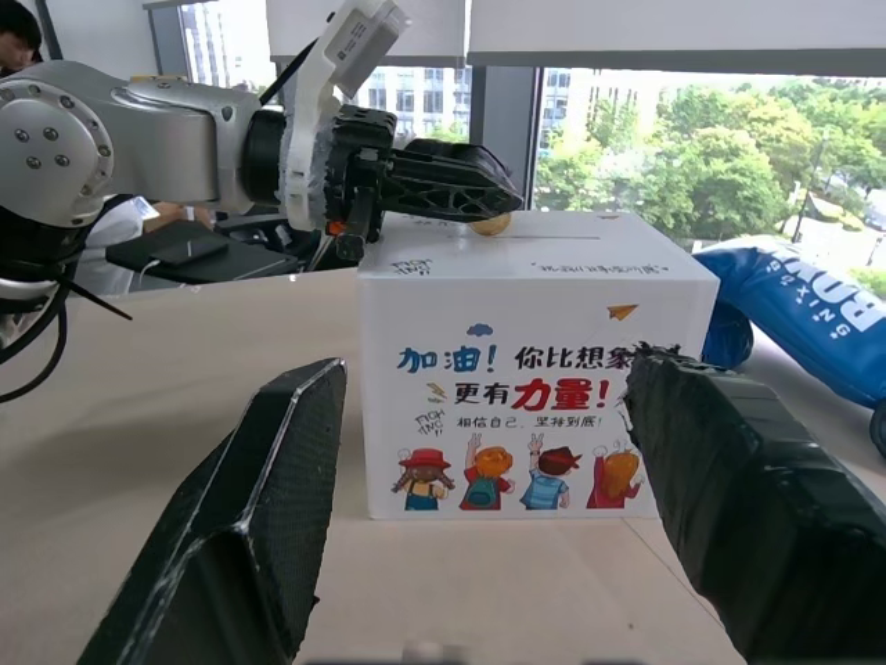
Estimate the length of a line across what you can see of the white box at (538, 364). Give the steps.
Real size ≈ 17.3 cm
Edges: (538, 212), (538, 516)
Apparent size = 516 − 212 = 304 px
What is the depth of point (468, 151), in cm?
28.1
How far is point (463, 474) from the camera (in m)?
0.280
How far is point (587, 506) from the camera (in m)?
0.281
